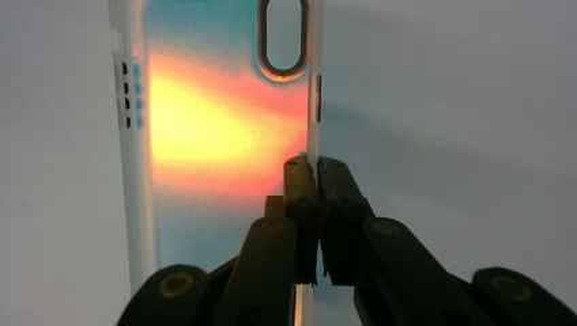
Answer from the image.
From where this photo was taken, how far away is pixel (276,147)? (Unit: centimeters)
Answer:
~9.2 cm
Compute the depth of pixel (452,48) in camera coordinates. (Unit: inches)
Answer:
~5.7 in
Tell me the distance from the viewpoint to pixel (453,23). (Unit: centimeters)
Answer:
~14.5 cm
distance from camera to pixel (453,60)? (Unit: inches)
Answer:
~5.7 in
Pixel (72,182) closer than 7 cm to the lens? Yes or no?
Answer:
No
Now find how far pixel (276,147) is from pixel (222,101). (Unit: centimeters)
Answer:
~2.2 cm
